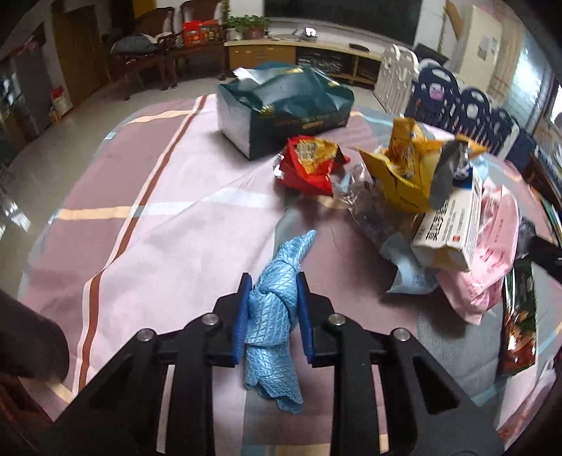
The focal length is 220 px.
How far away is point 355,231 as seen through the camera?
174 millimetres

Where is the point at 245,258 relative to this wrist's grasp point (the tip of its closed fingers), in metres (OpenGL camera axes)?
(-0.019, 0.011, -0.025)

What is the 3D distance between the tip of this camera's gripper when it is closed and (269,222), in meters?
0.06

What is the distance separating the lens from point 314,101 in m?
0.21

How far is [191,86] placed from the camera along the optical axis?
66.48 inches

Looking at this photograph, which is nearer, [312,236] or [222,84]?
[312,236]

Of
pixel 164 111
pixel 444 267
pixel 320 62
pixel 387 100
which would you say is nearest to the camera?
pixel 444 267

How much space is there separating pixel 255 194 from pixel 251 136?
60 millimetres

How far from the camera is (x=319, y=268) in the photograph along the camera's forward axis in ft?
0.51

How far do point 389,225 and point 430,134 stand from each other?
1.006 ft

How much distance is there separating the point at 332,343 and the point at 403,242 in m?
0.11

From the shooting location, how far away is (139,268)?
0.15 metres

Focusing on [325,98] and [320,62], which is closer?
[325,98]

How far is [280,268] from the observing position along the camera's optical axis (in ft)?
0.40

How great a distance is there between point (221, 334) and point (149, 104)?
2.19m

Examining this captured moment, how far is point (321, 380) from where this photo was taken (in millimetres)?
109

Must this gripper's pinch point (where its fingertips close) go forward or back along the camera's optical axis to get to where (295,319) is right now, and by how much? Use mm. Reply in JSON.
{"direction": "back", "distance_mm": 21}

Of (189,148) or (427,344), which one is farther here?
(189,148)

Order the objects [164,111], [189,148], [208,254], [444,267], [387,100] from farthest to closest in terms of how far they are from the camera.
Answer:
[387,100] > [164,111] > [189,148] > [208,254] > [444,267]

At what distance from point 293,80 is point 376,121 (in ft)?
0.58

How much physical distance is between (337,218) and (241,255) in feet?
0.29

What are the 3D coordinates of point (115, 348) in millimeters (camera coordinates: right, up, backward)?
(-117, -92, -109)

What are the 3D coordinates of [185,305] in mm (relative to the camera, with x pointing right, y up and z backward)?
(-60, -55, -134)

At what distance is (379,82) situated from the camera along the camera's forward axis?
149.6cm

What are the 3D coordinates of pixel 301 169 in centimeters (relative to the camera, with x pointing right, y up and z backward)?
(2.3, 4.4, -16.7)

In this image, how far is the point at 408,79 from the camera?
98.0 cm

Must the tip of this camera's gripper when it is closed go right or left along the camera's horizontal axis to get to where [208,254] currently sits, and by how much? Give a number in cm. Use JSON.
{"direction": "left", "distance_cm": 4.7}
